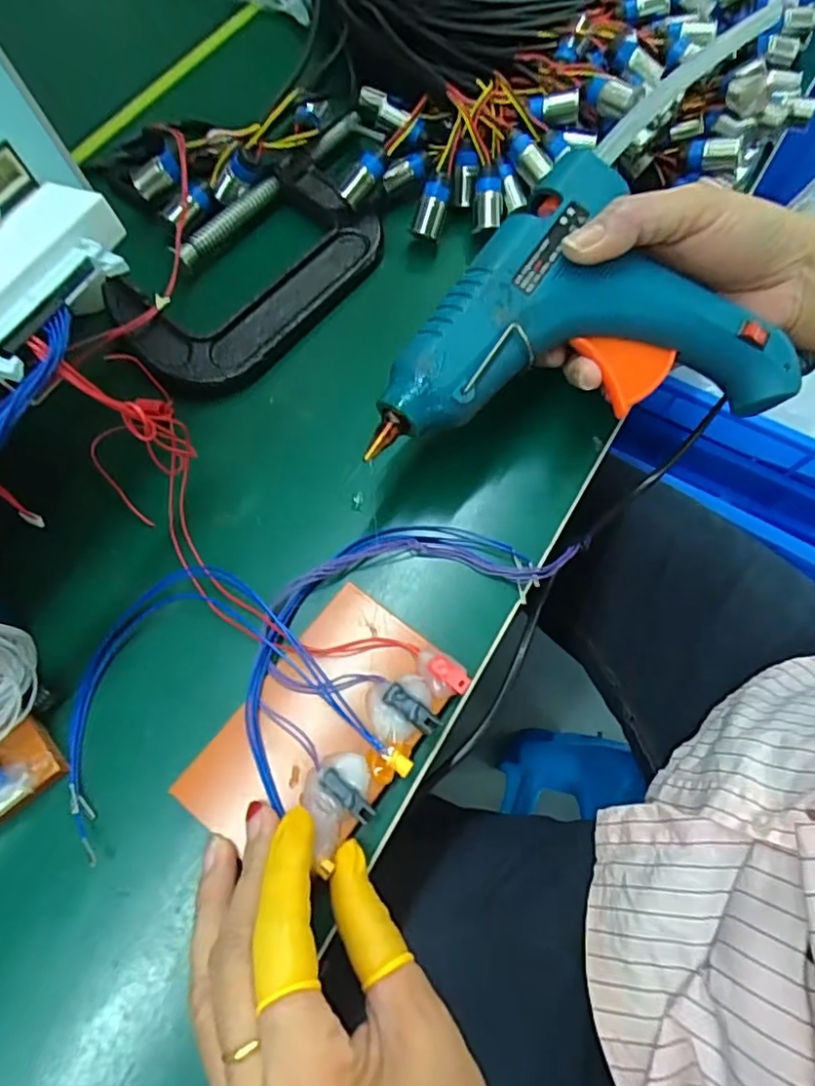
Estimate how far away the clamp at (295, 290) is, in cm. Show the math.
Edges: (104, 298), (358, 120)
Real size ≈ 18.5 cm
Size in the image = √((358 − 104)² + (298 − 120)²) = 310 px
Focal length ≈ 620 px
Distance from the camera = focal length × real size / size in the image = 620 × 18.5 / 310 = 37.0 cm
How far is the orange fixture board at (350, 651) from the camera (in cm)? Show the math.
Edges: (413, 628), (231, 841)
Real size ≈ 12.2 cm
Size in the image = √((413 − 231)² + (841 − 628)²) = 280 px
Distance from the camera = focal length × real size / size in the image = 620 × 12.2 / 280 = 27.0 cm
